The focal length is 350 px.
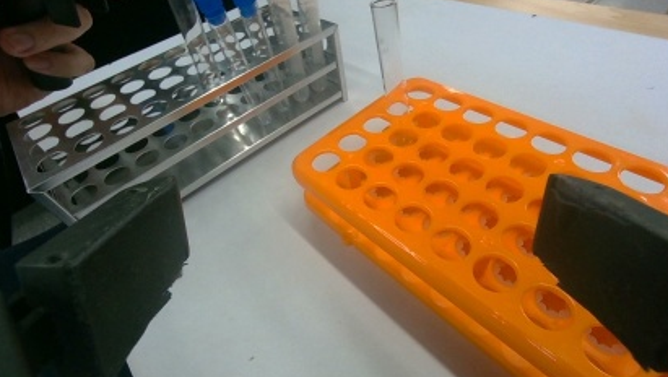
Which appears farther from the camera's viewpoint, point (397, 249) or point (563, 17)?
point (563, 17)

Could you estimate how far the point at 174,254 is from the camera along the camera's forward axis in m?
0.078

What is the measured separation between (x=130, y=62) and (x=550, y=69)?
19.70 inches

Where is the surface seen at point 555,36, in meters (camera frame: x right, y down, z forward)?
(0.228, -0.157, 0.363)

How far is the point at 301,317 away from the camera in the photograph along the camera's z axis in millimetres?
200

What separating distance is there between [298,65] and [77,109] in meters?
0.169

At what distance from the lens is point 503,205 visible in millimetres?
172

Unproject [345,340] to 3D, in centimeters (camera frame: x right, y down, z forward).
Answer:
(0.6, 8.1, 18.8)

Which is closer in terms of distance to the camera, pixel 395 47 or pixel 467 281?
pixel 467 281

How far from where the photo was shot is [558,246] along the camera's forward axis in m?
0.078

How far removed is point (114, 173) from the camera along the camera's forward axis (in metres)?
0.252

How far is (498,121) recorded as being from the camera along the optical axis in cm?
21.5

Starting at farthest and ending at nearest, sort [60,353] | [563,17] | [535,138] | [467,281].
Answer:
[563,17]
[535,138]
[467,281]
[60,353]

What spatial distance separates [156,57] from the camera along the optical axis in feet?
0.983

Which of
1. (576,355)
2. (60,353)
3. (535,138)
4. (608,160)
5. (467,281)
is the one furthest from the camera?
(535,138)

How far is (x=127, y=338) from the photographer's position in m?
0.063

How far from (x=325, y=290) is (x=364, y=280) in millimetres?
24

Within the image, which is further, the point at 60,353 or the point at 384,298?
the point at 384,298

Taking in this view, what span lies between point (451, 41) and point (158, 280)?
15.72 inches

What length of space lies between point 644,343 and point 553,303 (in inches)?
3.39

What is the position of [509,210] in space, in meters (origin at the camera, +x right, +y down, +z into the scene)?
(0.085, 0.011, 0.170)

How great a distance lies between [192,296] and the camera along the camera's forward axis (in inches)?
8.70

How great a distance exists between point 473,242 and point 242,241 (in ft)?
0.500
